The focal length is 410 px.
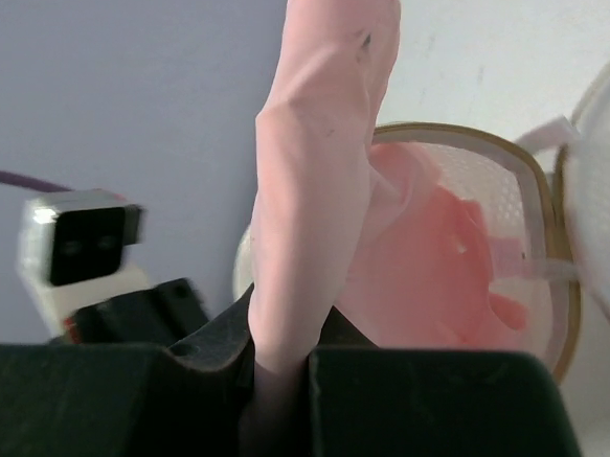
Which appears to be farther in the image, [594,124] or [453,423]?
[594,124]

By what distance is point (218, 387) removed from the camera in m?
0.04

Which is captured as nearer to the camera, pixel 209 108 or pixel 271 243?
pixel 271 243

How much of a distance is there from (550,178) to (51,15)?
2.030 ft

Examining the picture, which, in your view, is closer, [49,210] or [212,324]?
[212,324]

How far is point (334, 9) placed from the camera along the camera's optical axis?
8.7 centimetres

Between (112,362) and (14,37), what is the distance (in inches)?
25.86

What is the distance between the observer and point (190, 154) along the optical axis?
0.64 metres

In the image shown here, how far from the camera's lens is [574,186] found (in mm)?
252

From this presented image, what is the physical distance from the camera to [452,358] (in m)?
0.03

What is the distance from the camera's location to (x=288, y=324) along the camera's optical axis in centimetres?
7.9

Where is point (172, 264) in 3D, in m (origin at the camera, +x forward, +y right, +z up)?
(0.640, -0.207, -0.055)

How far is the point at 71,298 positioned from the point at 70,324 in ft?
0.06

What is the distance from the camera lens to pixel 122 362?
1.32 inches

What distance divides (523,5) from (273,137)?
1.131 ft

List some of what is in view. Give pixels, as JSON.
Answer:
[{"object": "open bag", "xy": [532, 248]}]

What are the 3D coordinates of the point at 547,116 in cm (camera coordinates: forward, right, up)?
(28.0, 16.7, 7.7)

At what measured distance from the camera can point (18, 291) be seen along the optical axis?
21.72 inches
